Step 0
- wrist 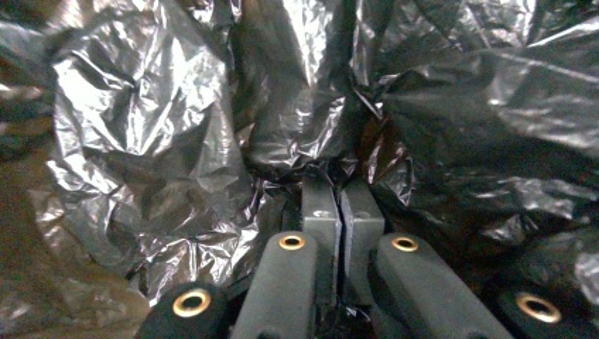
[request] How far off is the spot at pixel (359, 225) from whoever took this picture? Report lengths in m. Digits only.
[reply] 0.078
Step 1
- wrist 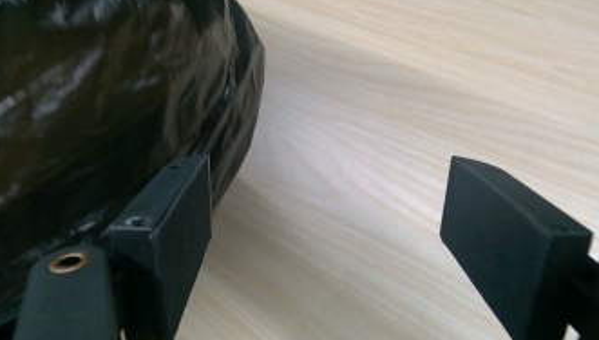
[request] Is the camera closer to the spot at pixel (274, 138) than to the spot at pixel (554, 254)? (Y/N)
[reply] N
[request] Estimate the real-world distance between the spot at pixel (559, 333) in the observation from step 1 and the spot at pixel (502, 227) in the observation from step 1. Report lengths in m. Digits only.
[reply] 0.021
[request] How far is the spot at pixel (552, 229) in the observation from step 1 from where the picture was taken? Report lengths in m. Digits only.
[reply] 0.069
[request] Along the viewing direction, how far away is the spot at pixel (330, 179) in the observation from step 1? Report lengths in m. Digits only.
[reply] 0.293
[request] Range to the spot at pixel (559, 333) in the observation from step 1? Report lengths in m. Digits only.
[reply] 0.074
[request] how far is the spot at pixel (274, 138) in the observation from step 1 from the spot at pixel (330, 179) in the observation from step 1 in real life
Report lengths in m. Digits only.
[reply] 0.060
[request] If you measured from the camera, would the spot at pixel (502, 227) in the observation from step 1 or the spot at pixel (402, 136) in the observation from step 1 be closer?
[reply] spot at pixel (502, 227) in the observation from step 1
